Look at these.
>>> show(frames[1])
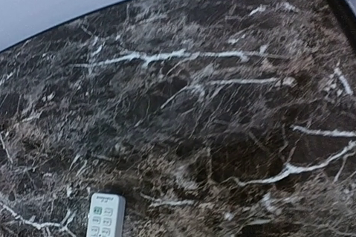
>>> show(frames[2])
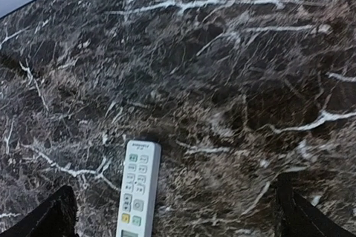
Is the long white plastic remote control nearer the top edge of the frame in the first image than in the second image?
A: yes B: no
B
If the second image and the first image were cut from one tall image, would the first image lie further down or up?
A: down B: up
B
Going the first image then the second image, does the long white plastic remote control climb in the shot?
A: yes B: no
A
